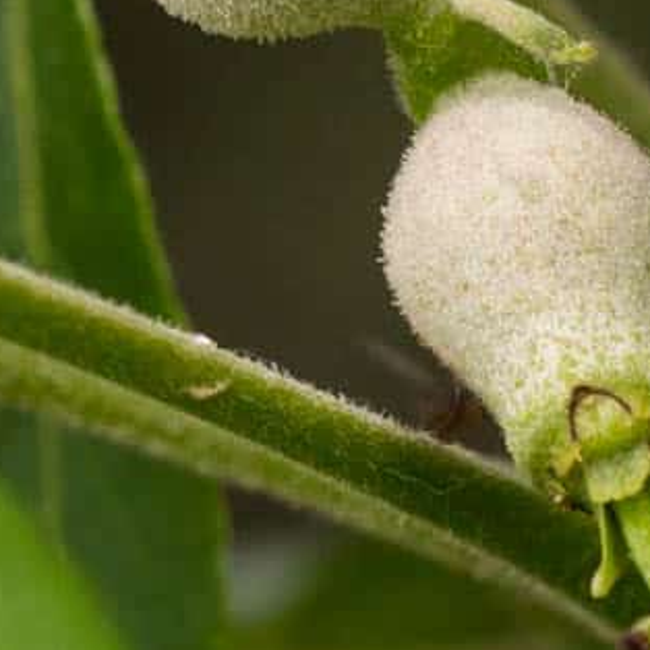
Checking: how far is the fuzzy white nut husk at (537, 255) from my camera right now in cm?
About 13.8 cm

How far back from the lens is the green stem at (237, 408) in cm?
About 13.8 cm

